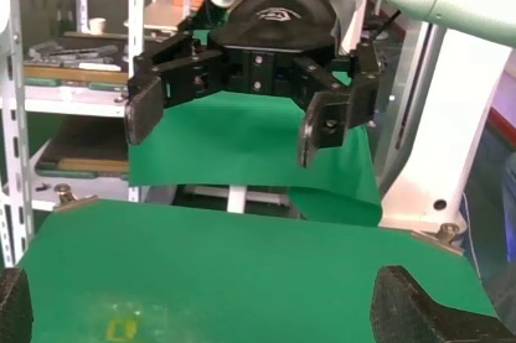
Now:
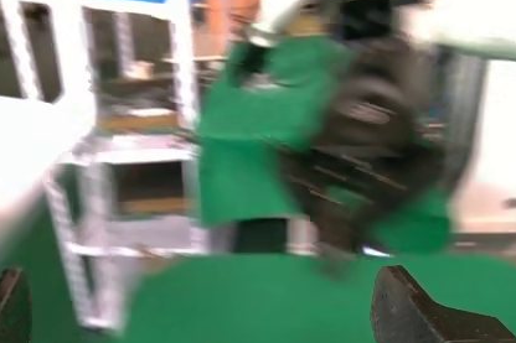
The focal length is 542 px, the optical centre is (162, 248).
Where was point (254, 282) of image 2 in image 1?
[171, 232]
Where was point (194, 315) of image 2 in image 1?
[104, 256]
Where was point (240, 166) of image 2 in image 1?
[179, 129]
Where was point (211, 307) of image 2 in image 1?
[123, 251]
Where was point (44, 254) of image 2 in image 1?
out of view
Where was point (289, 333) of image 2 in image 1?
[197, 282]
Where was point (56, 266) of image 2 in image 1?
out of view
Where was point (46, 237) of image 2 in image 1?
out of view
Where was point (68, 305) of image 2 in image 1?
out of view
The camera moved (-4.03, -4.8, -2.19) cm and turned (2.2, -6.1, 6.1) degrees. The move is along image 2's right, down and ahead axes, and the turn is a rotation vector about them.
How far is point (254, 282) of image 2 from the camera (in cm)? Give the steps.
In image 1: (171, 232)
Lens distortion: small
Without the rotation = (171, 232) rotated by (-2.2, 6.1, -6.1) degrees = (228, 249)
Disparity in y = 249 - 282 = -33 px
Pixels from centre = 249 - 248 = 1 px
Depth = (focal length × move down - pixels from centre × move ahead) / disparity = (542 × (-4.8) - 1 × (-2.19)) / (-33) = (-2601.6 - (-2.19)) / (-33) = -2599.41 / (-33) = 78.8 cm
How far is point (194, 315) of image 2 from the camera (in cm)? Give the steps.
In image 1: (104, 256)
Lens distortion: small
Without the rotation = (104, 256) rotated by (-2.2, 6.1, -6.1) degrees = (164, 280)
Disparity in y = 280 - 315 = -35 px
Pixels from centre = 280 - 248 = 32 px
Depth = (focal length × move down - pixels from centre × move ahead) / disparity = (542 × (-4.8) - 32 × (-2.19)) / (-35) = (-2601.6 - (-70.08)) / (-35) = -2531.52 / (-35) = 72.3 cm
